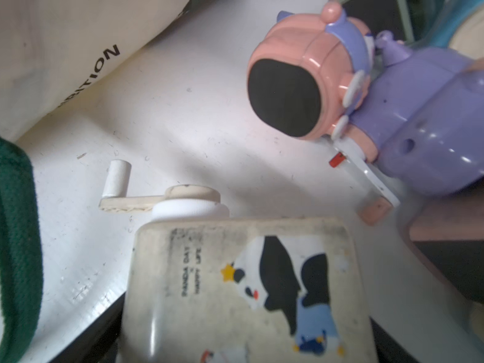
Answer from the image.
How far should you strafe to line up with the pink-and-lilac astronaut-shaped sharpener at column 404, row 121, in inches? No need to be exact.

Right 4 inches

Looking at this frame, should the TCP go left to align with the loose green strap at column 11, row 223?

Yes

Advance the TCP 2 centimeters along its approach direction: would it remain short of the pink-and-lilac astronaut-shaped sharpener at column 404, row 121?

Yes

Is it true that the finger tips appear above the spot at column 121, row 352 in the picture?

Yes

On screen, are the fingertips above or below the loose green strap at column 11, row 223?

Below

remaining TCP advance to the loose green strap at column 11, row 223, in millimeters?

21 millimeters

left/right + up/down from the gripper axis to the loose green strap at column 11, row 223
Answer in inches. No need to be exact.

Left 4 inches and up 1 inch

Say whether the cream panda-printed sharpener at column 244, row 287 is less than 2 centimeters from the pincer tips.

No

